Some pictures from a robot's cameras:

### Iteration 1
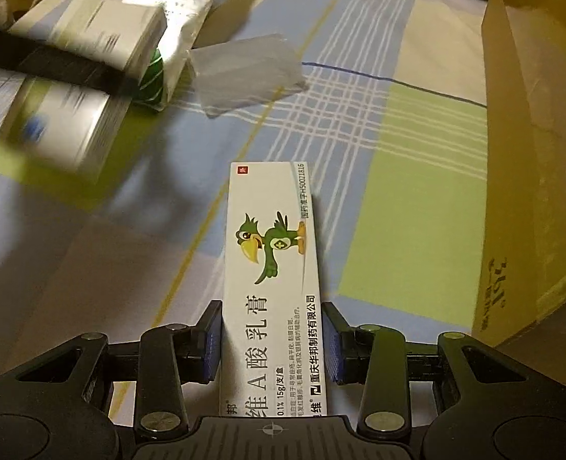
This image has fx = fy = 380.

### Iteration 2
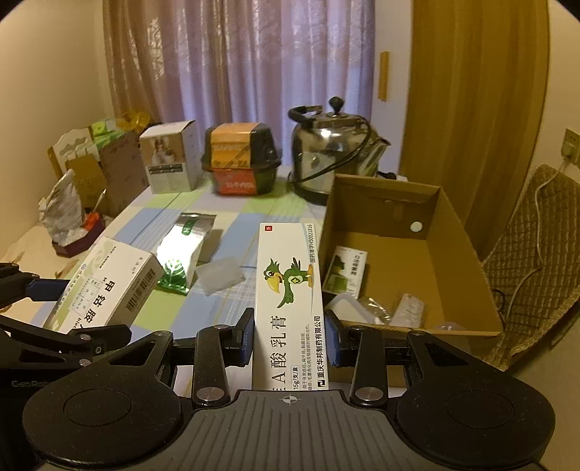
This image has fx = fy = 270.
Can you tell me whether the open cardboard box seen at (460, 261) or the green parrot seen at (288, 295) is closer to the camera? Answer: the green parrot
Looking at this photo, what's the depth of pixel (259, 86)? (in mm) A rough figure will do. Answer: about 1383 mm
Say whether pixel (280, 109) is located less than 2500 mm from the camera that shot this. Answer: yes
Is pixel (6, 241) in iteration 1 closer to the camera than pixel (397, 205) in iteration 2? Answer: yes
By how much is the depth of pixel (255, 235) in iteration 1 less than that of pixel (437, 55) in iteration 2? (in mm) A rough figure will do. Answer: 367 mm
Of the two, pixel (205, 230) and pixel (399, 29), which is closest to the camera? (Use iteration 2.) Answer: pixel (205, 230)
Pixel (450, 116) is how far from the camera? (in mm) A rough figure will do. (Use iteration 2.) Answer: about 624 mm
